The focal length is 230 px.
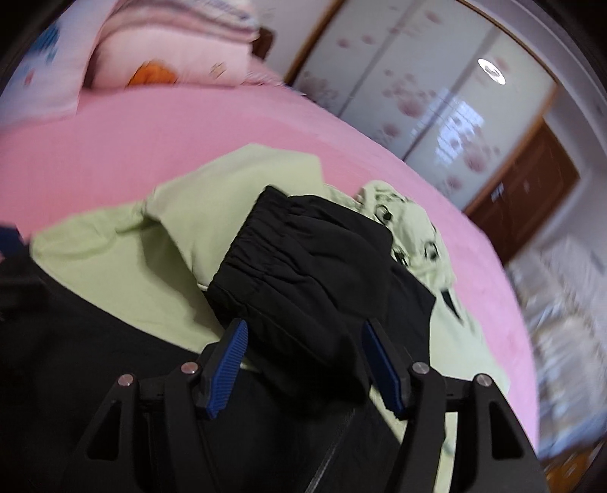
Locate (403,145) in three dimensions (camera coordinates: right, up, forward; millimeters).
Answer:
(837, 979, 1659)

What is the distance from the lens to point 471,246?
73.3 centimetres

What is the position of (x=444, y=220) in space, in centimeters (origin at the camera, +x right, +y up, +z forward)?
(51.3, 14.8, 73.4)

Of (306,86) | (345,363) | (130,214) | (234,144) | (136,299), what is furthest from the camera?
(306,86)

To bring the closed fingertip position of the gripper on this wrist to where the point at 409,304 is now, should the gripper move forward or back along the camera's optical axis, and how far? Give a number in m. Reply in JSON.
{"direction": "forward", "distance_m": 0.128}

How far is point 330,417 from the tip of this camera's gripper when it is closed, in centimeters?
7.4

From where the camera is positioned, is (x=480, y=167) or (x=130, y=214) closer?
(x=130, y=214)

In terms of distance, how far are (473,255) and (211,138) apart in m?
0.823

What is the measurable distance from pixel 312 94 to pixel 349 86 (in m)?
0.375

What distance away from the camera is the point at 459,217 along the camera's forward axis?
101.2 centimetres

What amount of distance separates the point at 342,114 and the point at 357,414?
218.6 centimetres

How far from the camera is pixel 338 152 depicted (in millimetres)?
612

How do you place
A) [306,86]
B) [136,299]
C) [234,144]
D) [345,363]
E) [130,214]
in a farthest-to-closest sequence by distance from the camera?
[306,86]
[234,144]
[130,214]
[136,299]
[345,363]

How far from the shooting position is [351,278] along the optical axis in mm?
121

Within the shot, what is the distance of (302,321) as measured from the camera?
10.1 centimetres

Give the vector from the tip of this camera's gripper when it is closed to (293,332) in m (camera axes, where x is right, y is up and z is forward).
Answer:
(-0.006, 0.005, -0.030)

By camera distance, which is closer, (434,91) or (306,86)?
(434,91)

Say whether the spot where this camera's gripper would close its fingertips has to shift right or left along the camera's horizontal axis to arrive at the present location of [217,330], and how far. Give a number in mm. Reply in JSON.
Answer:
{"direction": "left", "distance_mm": 59}

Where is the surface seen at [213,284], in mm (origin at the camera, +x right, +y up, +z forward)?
(-43, -11, 103)

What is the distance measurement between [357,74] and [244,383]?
2247mm

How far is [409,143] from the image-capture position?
63.90 inches

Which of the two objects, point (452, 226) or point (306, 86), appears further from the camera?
point (306, 86)

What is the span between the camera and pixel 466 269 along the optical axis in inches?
19.89

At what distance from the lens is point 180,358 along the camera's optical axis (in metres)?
0.118

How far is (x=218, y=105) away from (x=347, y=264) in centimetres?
59.5

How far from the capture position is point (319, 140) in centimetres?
61.2

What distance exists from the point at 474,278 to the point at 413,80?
179.4cm
